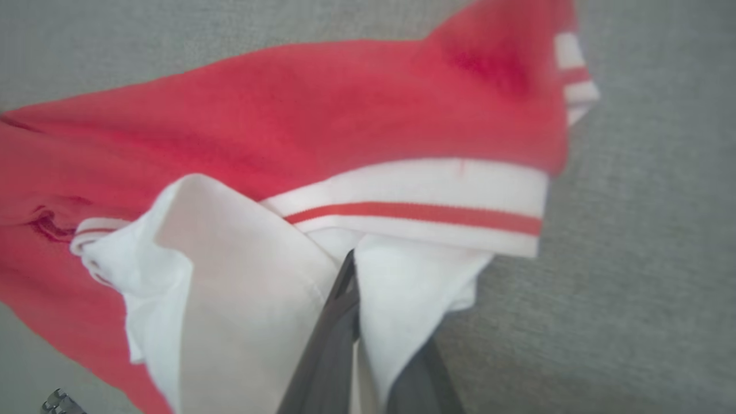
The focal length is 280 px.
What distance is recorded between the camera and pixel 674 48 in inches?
2.97

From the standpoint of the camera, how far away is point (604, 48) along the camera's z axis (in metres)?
0.077

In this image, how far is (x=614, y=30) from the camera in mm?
79

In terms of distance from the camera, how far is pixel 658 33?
7.7 cm
